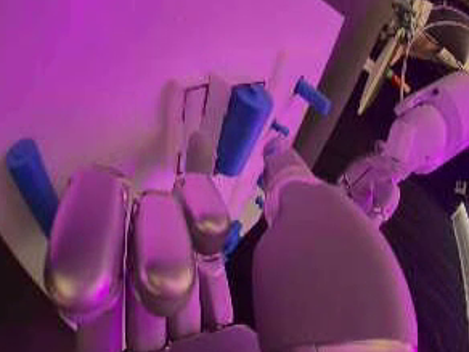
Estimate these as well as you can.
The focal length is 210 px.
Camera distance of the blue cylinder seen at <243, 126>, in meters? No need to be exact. 0.15m.
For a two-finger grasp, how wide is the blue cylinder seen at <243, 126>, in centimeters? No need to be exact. 3cm.
